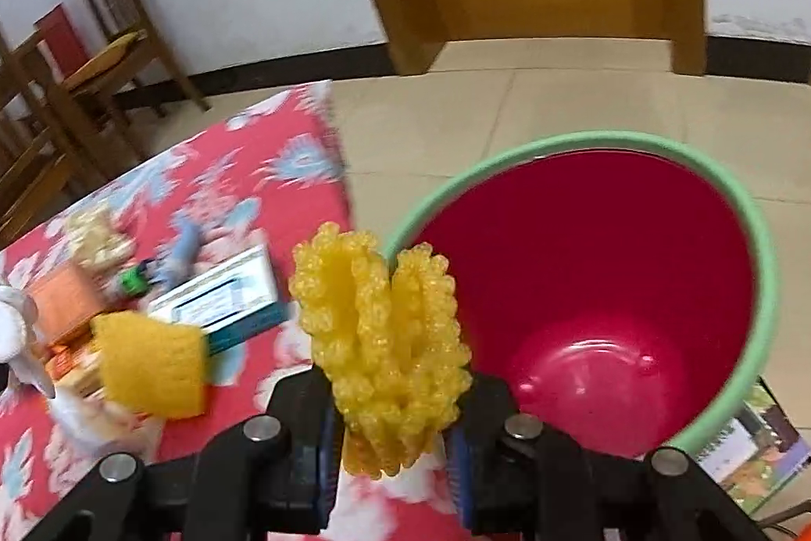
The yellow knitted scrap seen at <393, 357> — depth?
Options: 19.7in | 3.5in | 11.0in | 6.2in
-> 3.5in
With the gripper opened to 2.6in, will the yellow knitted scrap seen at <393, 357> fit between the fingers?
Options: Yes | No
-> Yes
